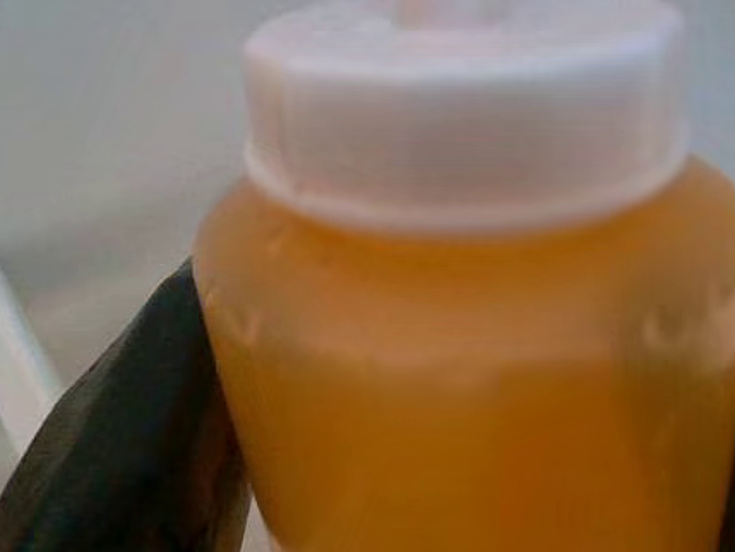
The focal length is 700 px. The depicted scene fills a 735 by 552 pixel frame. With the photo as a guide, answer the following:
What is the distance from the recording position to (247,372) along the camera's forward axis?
6.5 cm

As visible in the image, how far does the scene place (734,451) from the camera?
6.5cm

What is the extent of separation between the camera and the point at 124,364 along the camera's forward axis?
6.5 centimetres

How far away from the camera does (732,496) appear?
6.5cm

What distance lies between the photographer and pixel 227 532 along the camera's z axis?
71 millimetres

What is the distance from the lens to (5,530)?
0.061m

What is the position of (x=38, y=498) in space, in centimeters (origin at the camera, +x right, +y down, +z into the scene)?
(-2.8, 1.9, 6.1)

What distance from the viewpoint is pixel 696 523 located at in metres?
0.065

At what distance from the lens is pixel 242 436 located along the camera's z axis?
2.72 inches

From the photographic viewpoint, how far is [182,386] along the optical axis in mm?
63
